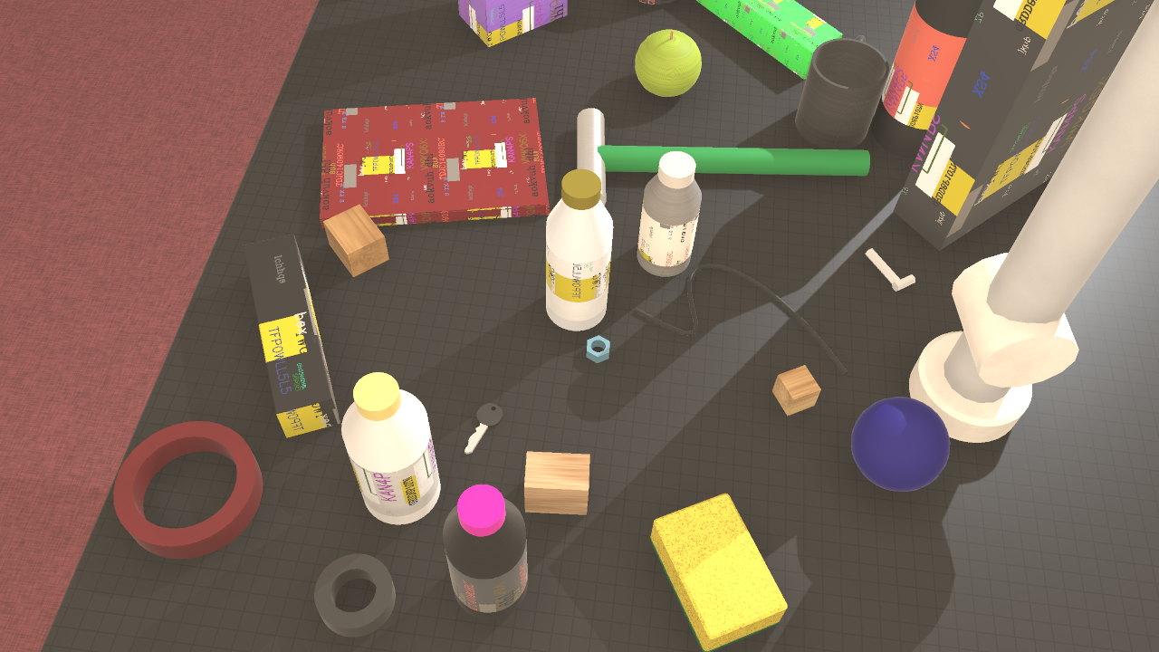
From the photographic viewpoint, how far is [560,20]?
1.115 m

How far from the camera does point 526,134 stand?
99.4cm

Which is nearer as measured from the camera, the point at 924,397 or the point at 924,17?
the point at 924,397

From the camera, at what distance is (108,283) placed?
1.986 metres

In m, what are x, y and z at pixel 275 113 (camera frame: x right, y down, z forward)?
(-0.306, -0.214, 1.021)

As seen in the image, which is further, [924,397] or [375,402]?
[924,397]

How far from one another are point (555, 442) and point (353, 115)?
0.409 meters

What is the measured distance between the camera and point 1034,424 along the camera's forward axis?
33.05 inches

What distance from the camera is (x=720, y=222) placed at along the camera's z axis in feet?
3.134

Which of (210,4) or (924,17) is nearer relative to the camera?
(924,17)

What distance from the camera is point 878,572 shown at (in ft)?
2.500

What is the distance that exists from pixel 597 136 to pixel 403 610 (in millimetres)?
482

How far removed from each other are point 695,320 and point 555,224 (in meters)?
0.171

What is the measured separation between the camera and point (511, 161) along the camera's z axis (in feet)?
3.192

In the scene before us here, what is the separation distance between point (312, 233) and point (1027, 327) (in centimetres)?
60.8

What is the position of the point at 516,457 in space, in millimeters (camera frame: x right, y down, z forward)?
(-50, 105, 808)

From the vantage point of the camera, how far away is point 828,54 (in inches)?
39.33
